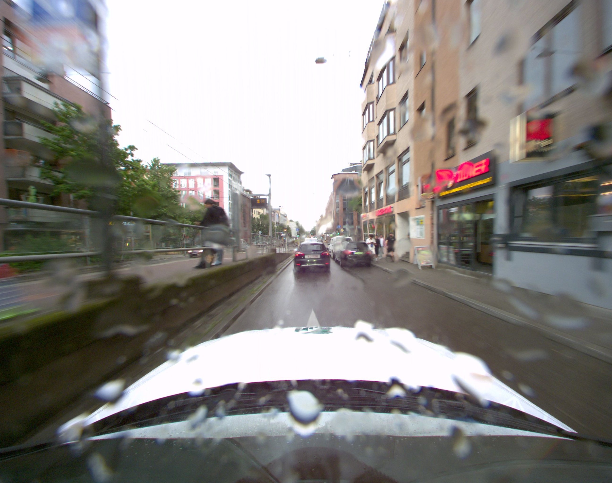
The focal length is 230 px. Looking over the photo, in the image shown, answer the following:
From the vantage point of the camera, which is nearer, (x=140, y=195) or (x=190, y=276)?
(x=190, y=276)

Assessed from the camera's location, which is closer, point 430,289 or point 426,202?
point 430,289

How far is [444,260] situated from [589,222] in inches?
234

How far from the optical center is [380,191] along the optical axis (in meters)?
19.0

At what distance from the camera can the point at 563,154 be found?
14.4 feet

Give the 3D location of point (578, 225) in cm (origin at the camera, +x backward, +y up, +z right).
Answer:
(-466, 30, 547)

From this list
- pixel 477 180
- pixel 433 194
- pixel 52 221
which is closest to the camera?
pixel 477 180

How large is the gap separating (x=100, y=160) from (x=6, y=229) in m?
23.0

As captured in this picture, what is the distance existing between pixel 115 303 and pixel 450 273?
945 centimetres

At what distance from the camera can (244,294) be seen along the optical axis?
6.30m

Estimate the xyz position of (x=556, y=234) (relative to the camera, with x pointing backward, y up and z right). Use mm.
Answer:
(-5249, 121, 5647)

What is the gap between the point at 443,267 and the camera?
957 cm

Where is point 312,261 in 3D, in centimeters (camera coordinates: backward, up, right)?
(-1062, -97, 10)

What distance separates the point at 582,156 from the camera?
4000 mm

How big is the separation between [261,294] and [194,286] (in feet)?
9.36

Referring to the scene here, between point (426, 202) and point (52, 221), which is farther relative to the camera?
point (52, 221)

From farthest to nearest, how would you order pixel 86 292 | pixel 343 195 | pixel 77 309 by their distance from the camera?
pixel 343 195 > pixel 86 292 > pixel 77 309

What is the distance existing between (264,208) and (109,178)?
403 inches

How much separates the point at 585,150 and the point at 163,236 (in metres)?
38.6

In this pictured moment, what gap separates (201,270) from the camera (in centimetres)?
489

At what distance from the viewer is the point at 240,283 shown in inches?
266

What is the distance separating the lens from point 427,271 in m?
9.24

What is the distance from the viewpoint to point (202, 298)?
4.49 meters
